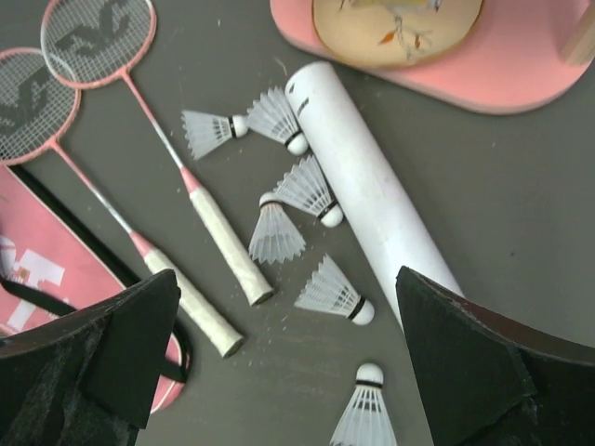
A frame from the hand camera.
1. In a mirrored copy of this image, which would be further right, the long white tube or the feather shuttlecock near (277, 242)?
the feather shuttlecock
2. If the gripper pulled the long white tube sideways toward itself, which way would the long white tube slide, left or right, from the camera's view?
left
